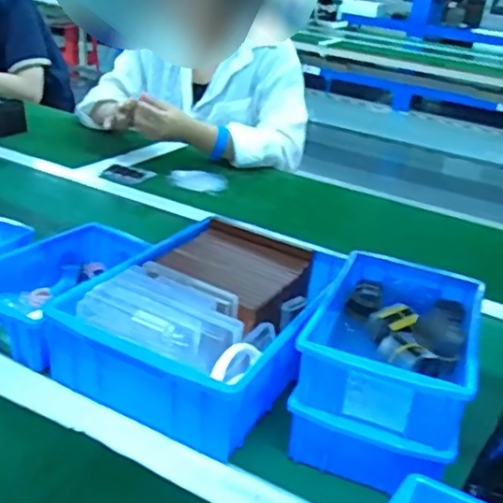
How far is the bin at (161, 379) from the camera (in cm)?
62.4
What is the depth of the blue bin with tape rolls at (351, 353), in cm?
54.1
